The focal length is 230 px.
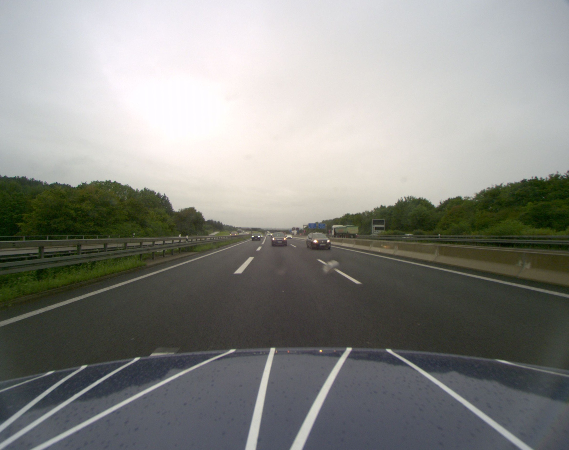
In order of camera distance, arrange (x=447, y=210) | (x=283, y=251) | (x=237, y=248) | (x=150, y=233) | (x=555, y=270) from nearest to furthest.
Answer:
(x=555, y=270)
(x=283, y=251)
(x=237, y=248)
(x=150, y=233)
(x=447, y=210)

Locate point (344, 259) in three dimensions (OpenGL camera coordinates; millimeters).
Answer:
(3378, -2035, -13095)

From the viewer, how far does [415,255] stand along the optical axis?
39.8 ft

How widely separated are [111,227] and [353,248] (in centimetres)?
3646

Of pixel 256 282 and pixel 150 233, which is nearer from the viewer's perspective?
pixel 256 282

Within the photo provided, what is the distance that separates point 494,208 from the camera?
54.3 metres

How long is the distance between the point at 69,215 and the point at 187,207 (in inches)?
1623

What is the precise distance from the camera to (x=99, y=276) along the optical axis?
26.0ft

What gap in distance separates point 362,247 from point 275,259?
28.6 feet

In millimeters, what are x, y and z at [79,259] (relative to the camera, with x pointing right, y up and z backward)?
(-7320, -1225, -7638)

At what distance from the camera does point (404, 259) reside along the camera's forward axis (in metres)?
12.8

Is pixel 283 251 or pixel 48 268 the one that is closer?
pixel 48 268

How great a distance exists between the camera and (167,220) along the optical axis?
55.4 m

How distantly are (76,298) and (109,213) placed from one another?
3794cm

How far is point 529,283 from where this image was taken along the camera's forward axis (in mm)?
6712

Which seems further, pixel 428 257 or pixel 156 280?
pixel 428 257

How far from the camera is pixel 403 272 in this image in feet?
29.4

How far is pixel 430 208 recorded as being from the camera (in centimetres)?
7319

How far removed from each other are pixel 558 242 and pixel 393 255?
53.8ft

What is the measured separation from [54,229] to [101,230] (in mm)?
5090

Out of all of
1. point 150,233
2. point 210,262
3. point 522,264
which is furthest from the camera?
point 150,233

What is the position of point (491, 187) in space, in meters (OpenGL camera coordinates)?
(49.61, 8.95, -57.70)

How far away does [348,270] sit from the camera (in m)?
9.55
